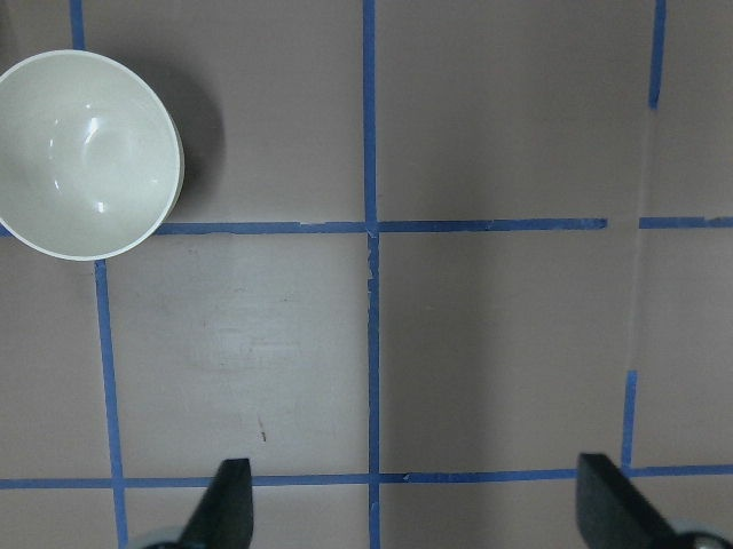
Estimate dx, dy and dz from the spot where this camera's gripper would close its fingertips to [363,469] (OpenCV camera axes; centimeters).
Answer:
(-1.8, 12.6, 34.5)

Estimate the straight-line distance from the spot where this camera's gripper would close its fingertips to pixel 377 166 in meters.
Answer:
0.336

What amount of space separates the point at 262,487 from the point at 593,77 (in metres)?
0.476

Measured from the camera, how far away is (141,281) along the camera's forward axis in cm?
47.4

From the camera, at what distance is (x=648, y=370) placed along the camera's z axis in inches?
19.46

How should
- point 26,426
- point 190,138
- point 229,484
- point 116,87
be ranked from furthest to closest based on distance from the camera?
point 26,426
point 190,138
point 116,87
point 229,484

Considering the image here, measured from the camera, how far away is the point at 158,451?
1.636ft

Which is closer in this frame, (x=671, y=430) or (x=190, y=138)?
(x=190, y=138)

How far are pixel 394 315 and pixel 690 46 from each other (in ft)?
1.118

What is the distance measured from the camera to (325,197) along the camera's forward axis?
1.519 feet

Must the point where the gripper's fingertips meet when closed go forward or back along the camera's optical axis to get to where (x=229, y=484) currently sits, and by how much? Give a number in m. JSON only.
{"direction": "back", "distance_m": 0.032}

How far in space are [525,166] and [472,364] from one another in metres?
0.184

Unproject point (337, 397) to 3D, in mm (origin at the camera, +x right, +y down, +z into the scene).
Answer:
(-30, 112, 493)

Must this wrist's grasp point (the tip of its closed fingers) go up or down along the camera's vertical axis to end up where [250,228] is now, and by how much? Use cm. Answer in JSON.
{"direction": "up", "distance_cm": 10.0}

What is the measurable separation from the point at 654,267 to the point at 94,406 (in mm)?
527

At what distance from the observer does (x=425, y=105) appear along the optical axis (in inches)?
17.78

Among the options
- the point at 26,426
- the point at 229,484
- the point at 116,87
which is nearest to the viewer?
the point at 229,484

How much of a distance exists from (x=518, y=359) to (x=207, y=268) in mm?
294

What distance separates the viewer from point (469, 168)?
46.1cm

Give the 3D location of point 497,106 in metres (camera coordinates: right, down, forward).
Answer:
(0.109, -0.145, 0.453)

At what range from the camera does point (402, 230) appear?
1.537ft

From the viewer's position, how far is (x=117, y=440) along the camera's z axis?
0.496 metres

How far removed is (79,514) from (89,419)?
3.87 inches

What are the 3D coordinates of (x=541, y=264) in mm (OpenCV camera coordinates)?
(154, -11, 476)

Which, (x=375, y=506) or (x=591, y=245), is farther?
(x=375, y=506)

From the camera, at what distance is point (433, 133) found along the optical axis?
1.494 feet
